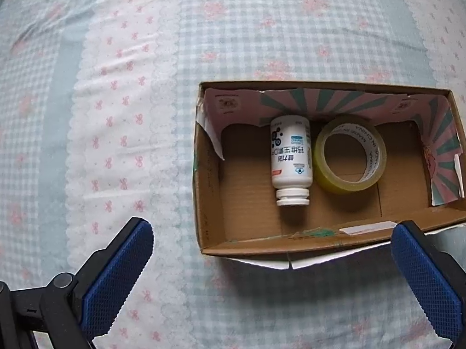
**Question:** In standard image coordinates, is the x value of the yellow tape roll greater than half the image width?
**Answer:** Yes.

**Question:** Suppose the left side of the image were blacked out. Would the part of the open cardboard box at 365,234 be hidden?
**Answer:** No.

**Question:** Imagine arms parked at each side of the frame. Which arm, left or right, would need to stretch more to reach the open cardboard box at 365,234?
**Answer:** Left.

